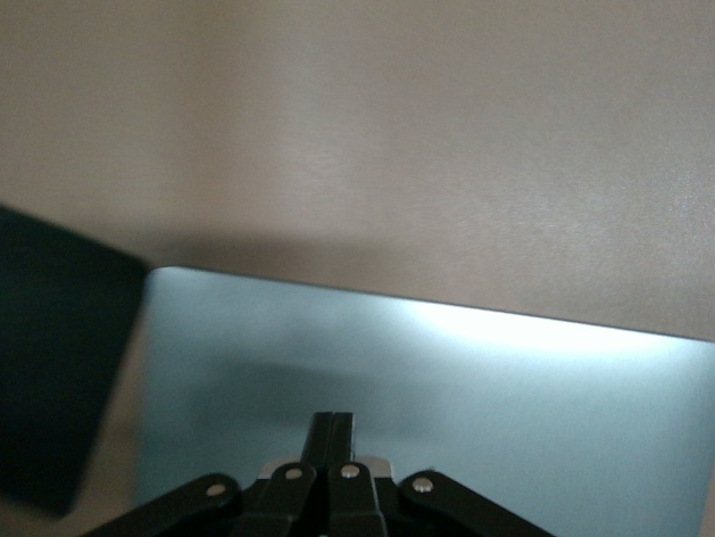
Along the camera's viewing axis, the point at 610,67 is 22 centimetres out.
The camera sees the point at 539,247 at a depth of 23 centimetres.
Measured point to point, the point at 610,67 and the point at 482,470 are 22 centimetres apart.
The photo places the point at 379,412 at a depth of 23 centimetres.
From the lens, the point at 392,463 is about 23 centimetres away.
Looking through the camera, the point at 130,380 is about 24 centimetres away.
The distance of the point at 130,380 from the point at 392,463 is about 15 centimetres.
